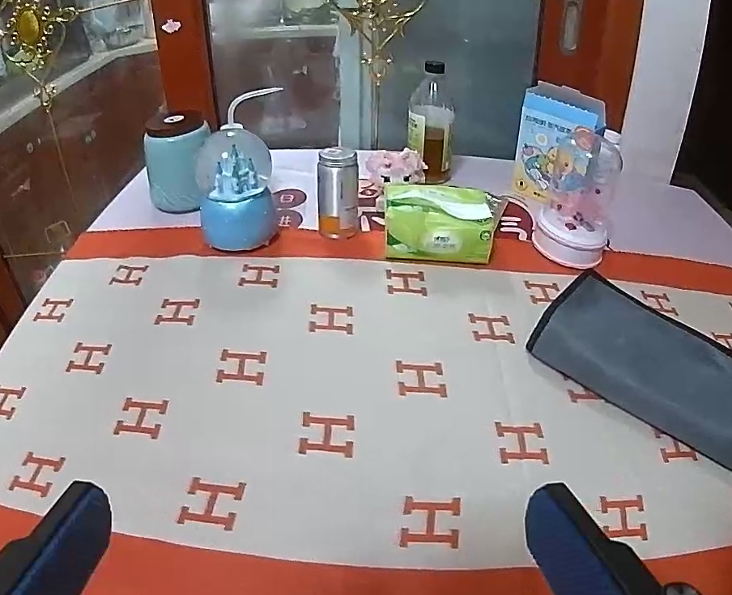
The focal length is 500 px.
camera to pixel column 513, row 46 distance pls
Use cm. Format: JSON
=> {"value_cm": 82.0}
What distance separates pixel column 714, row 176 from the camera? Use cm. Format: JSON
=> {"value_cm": 262.8}
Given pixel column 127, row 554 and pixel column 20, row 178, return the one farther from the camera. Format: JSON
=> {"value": "pixel column 20, row 178"}
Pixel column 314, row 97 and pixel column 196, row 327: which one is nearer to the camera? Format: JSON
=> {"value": "pixel column 196, row 327"}
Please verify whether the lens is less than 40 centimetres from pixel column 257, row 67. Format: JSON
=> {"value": false}
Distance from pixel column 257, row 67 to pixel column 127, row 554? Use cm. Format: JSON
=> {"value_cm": 83.0}
